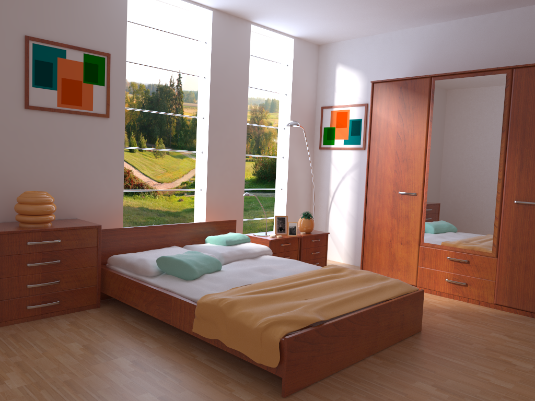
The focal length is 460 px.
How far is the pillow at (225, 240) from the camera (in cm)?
419.5
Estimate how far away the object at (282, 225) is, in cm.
458.9
